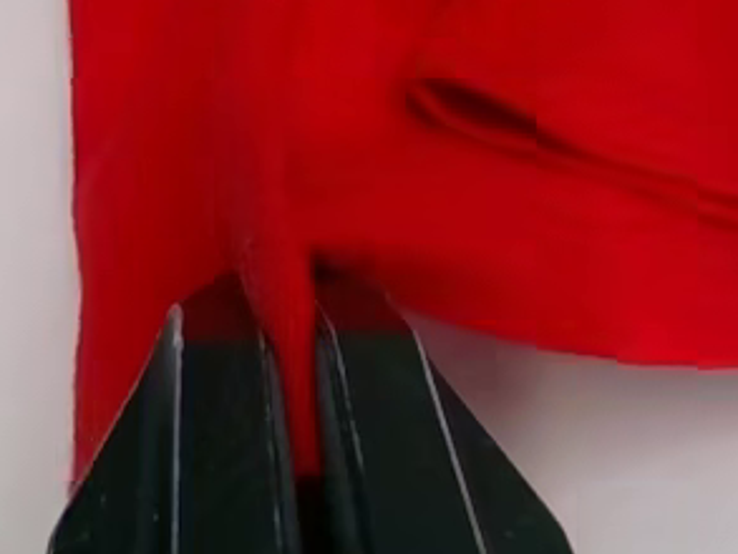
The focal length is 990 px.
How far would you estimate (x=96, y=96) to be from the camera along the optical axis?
0.161m

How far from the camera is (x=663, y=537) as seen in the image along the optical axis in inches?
4.86

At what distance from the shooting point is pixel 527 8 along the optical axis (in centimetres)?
14.9

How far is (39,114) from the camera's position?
0.598 ft

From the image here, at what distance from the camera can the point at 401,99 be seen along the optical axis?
0.451ft

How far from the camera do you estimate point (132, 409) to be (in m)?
0.068

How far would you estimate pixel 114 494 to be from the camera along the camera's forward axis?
0.207ft

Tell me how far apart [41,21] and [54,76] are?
0.018 m

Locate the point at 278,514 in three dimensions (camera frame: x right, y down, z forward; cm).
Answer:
(-0.6, 1.5, 6.2)

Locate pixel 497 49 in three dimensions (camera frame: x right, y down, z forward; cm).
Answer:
(1.8, -3.2, 14.2)

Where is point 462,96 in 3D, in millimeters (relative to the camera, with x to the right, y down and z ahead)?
(13, -25, 140)

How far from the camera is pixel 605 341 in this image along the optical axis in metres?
0.120

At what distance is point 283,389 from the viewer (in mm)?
73

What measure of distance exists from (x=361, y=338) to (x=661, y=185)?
0.230ft
